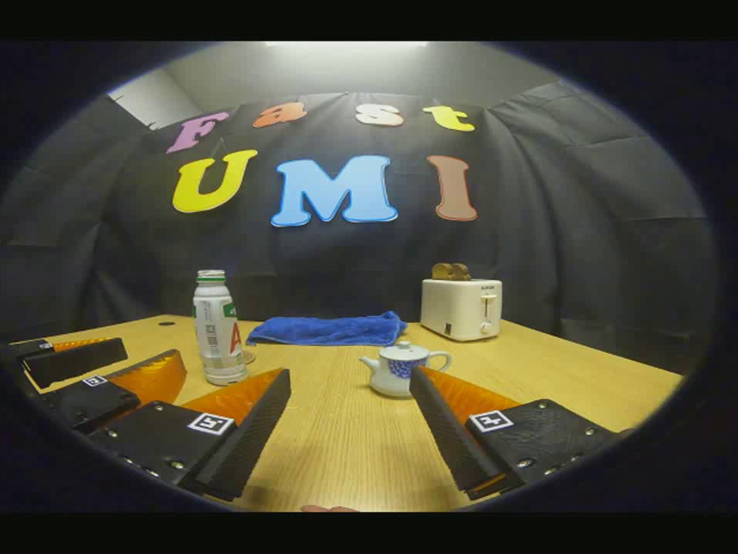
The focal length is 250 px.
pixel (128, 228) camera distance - 627 millimetres.
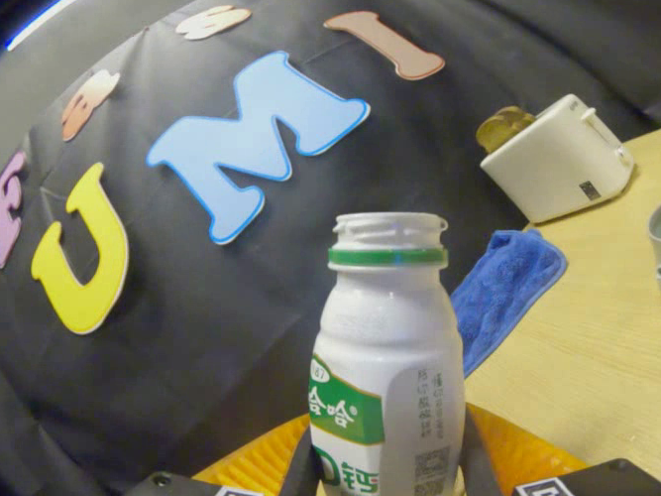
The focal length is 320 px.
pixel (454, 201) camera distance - 508 millimetres.
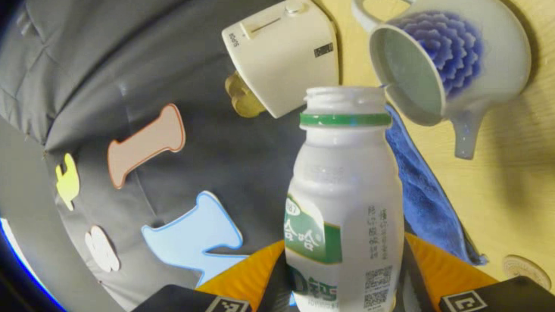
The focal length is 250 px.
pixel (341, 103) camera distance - 86 millimetres.
